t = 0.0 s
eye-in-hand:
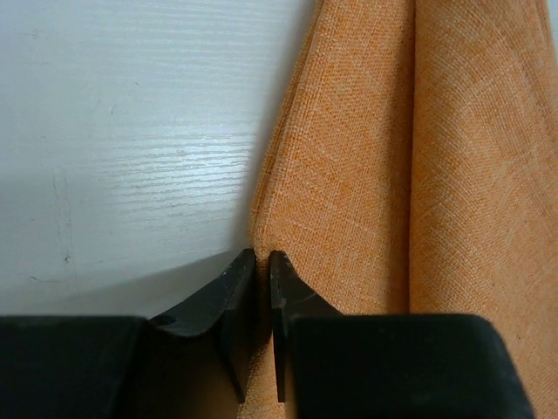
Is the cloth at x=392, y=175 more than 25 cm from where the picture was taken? No.
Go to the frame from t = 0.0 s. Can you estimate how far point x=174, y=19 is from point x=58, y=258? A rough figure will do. 9 cm.
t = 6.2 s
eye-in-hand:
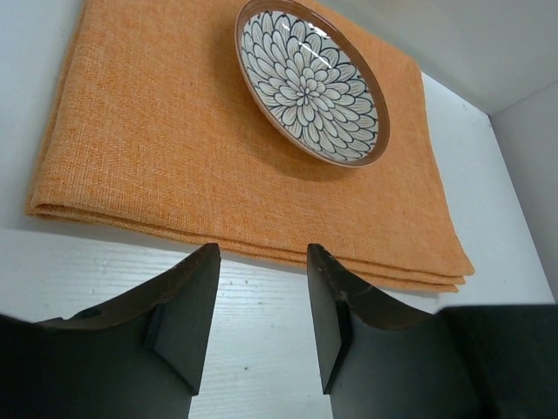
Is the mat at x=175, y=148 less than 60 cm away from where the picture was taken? Yes.
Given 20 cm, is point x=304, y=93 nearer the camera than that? No.
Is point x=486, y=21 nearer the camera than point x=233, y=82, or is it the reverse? Point x=233, y=82.
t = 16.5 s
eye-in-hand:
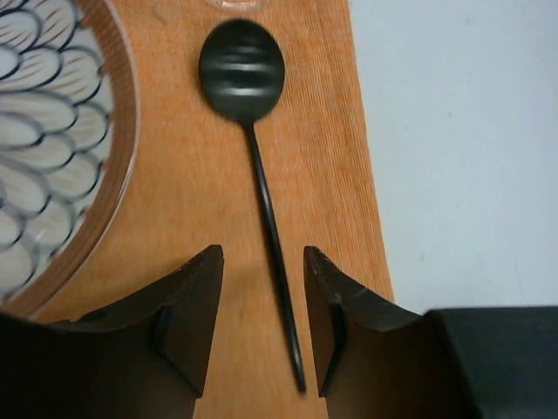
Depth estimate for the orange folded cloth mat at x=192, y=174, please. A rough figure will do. 18 cm.
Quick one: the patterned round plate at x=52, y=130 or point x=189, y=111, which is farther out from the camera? Point x=189, y=111.
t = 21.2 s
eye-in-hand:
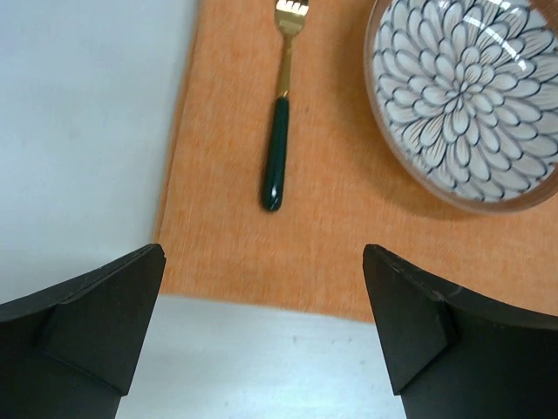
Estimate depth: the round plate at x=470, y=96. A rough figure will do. 28 cm.
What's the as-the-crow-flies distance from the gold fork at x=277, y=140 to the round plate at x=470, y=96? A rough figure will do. 17 cm.
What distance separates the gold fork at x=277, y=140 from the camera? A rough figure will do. 23 cm.
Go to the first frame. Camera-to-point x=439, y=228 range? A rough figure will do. 16 cm.
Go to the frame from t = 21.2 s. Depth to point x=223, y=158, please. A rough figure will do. 22 cm.
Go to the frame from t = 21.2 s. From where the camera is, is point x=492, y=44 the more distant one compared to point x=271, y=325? Yes.
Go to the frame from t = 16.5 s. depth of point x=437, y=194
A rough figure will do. 26 cm.
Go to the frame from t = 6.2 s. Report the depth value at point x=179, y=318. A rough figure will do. 9 cm.
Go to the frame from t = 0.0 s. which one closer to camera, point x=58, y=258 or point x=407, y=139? Point x=58, y=258.
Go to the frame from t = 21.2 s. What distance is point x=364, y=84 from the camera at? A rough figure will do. 27 cm.
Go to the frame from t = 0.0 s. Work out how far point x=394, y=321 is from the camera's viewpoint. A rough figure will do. 3 cm.
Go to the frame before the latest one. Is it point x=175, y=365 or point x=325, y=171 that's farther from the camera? Point x=325, y=171.
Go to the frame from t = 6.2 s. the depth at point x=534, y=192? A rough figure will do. 71 cm.
